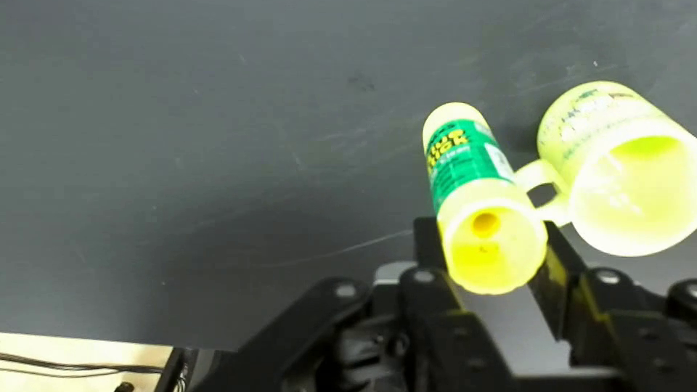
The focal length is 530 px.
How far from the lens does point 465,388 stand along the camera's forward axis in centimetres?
8.2

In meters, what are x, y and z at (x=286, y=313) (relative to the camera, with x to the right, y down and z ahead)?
(-0.013, 0.025, 0.114)

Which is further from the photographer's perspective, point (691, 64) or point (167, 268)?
point (167, 268)

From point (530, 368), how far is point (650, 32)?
1.078 ft

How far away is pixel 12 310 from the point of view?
1.747 ft

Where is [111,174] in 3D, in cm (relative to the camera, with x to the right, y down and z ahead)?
(-19.1, -1.7, 44.8)

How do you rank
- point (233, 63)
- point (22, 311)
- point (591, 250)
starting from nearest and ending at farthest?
point (233, 63) < point (591, 250) < point (22, 311)

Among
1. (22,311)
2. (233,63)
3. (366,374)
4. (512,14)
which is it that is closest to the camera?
(366,374)

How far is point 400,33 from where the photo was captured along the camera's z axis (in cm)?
37.1

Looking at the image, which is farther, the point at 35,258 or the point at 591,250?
the point at 35,258

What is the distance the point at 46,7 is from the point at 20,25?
0.083ft

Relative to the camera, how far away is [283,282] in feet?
1.596

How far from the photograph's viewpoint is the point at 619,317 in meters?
0.100

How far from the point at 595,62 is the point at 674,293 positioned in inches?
11.61

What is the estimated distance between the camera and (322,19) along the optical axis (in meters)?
0.372

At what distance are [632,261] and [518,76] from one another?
7.90 inches

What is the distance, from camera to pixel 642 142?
368 mm

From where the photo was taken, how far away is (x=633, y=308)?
110mm

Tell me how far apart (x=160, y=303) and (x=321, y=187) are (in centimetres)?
20.1

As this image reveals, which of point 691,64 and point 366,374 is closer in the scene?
point 366,374

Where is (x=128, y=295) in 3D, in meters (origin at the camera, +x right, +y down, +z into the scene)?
(-0.202, 0.092, 0.511)

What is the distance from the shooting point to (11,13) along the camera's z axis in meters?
0.392
